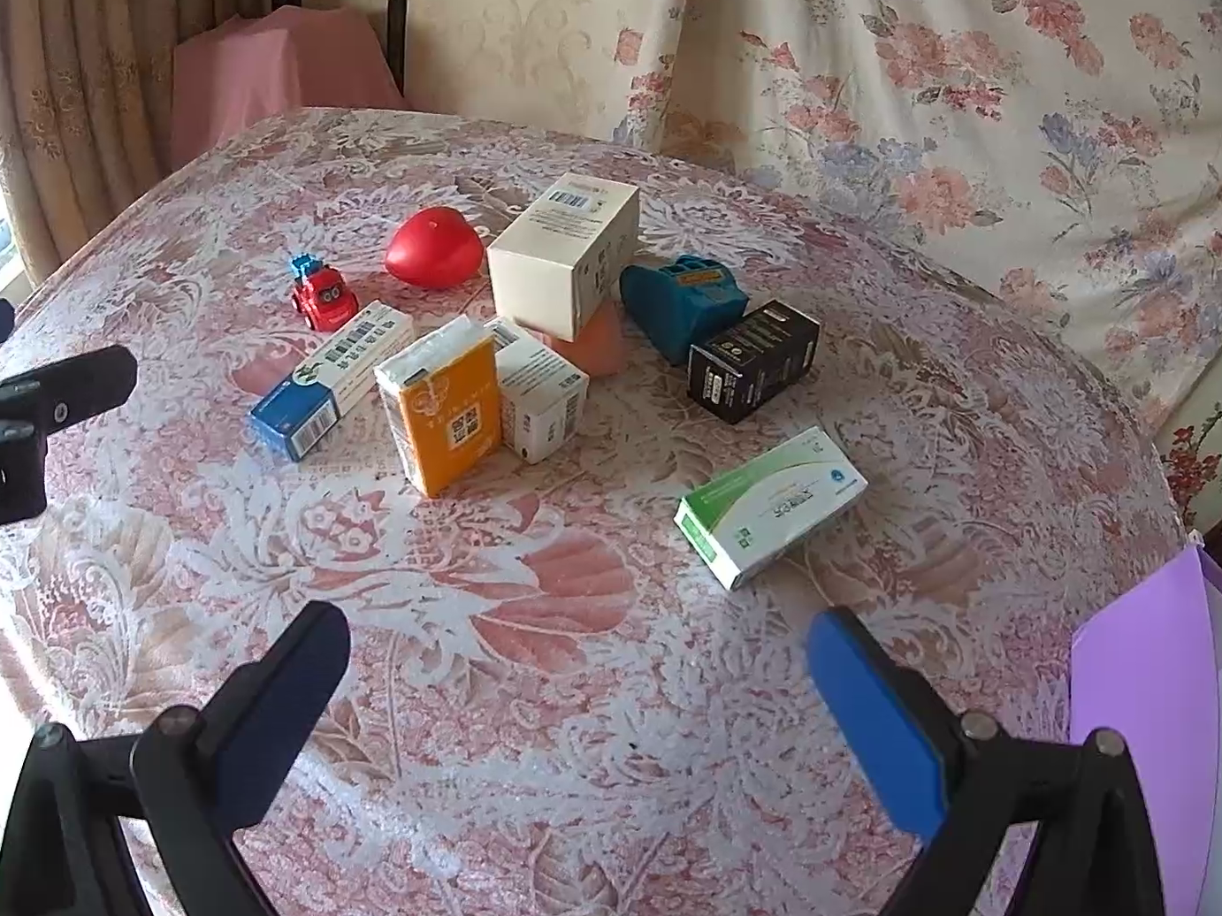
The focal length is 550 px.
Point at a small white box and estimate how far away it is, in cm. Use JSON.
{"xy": [545, 398], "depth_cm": 25.9}
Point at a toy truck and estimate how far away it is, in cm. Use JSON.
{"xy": [324, 292], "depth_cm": 30.6}
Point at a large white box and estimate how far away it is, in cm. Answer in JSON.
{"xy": [562, 252], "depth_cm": 25.9}
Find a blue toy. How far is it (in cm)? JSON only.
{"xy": [686, 301], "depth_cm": 31.2}
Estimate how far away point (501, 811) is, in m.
0.17
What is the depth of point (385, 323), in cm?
30.0
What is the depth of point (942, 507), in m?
0.29
